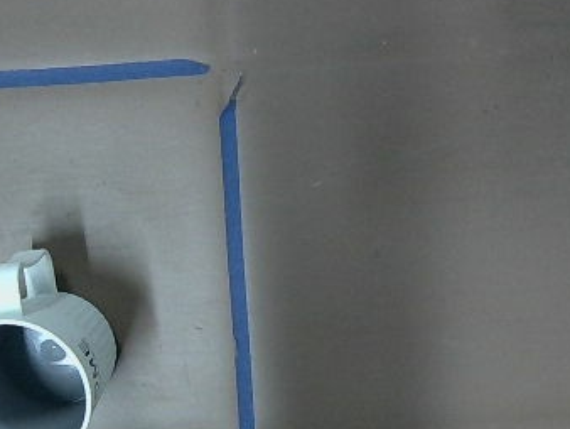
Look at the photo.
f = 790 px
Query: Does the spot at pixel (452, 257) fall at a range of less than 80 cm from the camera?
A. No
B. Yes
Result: B
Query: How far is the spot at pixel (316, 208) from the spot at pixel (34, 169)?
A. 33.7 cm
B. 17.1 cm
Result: B
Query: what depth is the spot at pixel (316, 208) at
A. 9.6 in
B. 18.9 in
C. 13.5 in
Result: B
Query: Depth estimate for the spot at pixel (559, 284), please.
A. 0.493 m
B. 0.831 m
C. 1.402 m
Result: A
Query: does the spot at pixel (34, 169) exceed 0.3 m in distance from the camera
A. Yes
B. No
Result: A
